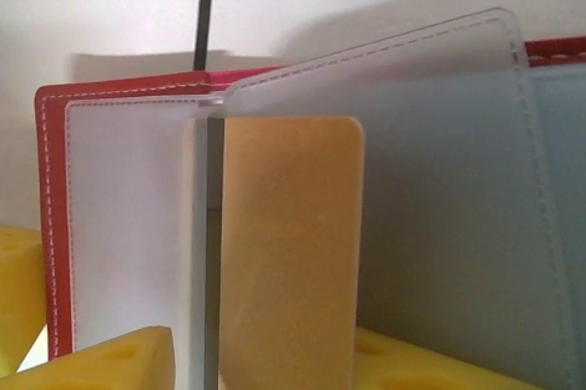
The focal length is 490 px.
[request] Please estimate the fingertips' distance from the credit card. Answer in millimeters.
[reply] 28 mm
